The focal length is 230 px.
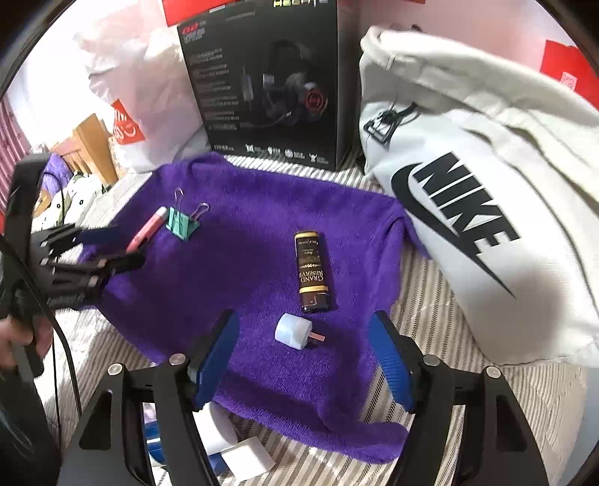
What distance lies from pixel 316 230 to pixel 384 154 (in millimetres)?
104

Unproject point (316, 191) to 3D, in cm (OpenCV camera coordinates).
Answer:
(1.2, -6.2, 22.6)

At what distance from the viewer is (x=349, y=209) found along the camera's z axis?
8.66 inches

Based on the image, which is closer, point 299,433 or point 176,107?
point 299,433

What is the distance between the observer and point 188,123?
28.4cm

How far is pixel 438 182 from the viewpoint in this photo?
0.149 m

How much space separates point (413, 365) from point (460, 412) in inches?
5.54

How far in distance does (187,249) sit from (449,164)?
259 mm

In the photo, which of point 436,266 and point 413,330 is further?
point 436,266

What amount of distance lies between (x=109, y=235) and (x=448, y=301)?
0.393 meters

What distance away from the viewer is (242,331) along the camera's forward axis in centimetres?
17.7

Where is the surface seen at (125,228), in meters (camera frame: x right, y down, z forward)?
(-0.238, -0.033, 0.237)

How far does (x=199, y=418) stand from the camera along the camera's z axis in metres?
0.104

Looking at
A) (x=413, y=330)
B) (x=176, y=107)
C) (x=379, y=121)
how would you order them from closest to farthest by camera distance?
(x=413, y=330) < (x=379, y=121) < (x=176, y=107)

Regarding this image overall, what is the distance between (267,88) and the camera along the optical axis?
0.702 feet

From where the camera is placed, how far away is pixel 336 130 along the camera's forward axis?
0.236m

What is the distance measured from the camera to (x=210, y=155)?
0.272m

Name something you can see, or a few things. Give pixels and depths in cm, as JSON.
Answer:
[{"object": "grey Nike bag", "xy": [479, 209], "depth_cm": 12.2}, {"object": "pink highlighter", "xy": [146, 229], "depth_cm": 23.6}, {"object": "purple towel", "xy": [243, 269], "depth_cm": 21.0}, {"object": "green binder clip", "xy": [182, 223], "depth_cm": 22.9}, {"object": "dark lighter", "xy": [311, 276], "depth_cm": 19.0}, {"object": "small white USB light", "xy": [295, 331], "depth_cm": 15.3}]
